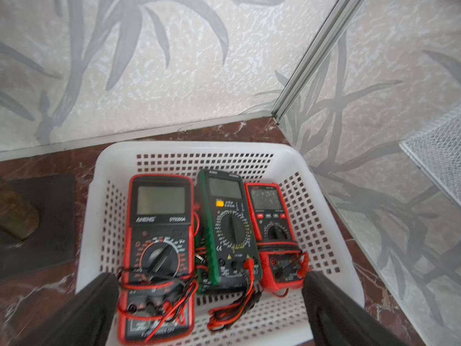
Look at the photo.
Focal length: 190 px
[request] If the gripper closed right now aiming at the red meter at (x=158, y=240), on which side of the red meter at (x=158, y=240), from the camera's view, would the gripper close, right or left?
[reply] right
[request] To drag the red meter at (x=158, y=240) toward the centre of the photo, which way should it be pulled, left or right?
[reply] right
